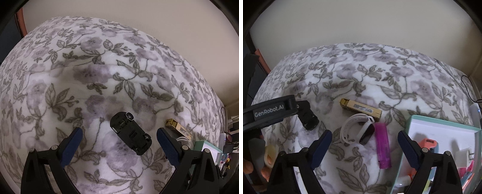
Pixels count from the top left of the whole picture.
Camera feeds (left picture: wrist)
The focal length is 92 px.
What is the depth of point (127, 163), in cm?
13.4
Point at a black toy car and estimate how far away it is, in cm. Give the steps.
Position in the image: (131, 133)
Opposite edges: (122, 140), (139, 125)
Size in pixels = √((139 − 122)² + (140 − 125)²) = 23 px
Actual size ≈ 3.3 cm
Distance = focal length × actual size / size in pixels = 92 × 3.3 / 23 = 13.2 cm
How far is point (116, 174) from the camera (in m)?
0.12
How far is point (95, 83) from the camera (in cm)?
16.9
